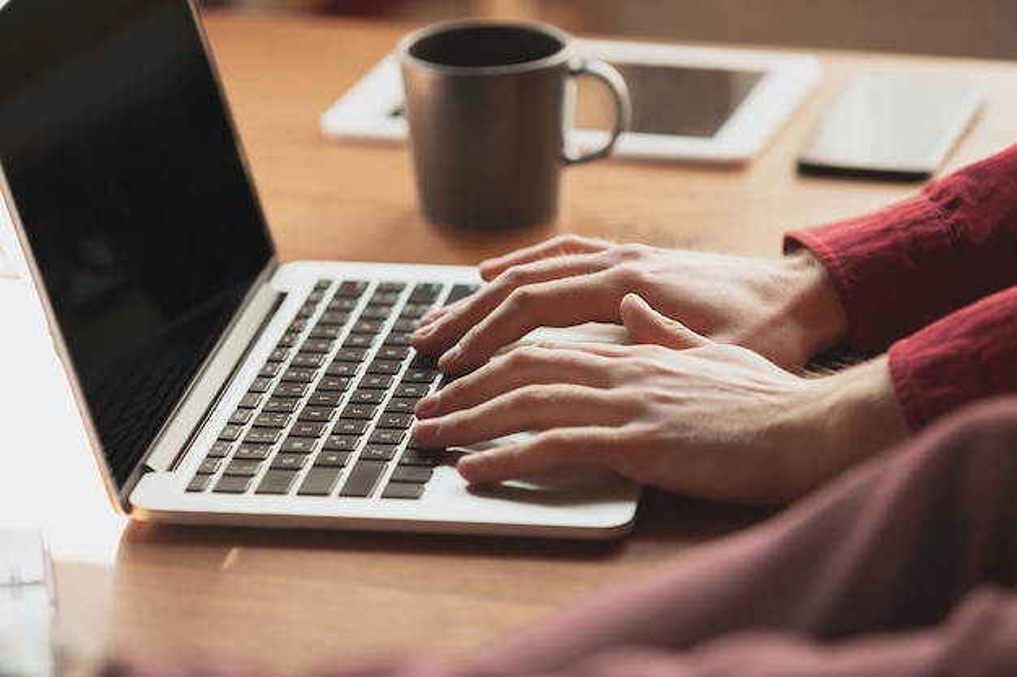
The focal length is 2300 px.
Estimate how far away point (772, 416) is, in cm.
88.8
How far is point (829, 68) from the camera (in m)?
1.351
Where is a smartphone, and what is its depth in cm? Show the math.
Location: (892, 125)
Opposite edges: (798, 158), (983, 94)
Apparent size = sqrt((983 - 798)^2 + (158 - 94)^2) = 196 px
Real size: about 10.6 cm
Distance = focal length * real size / apparent size = 2300 * 10.6 / 196 = 124.4 cm
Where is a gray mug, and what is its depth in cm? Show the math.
Location: (494, 119)
Opposite edges: (478, 229), (510, 23)
Apparent size = sqrt((510 - 478)^2 + (229 - 23)^2) = 208 px
Real size: about 10.5 cm
Distance = focal length * real size / apparent size = 2300 * 10.5 / 208 = 116.1 cm
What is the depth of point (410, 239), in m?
1.159
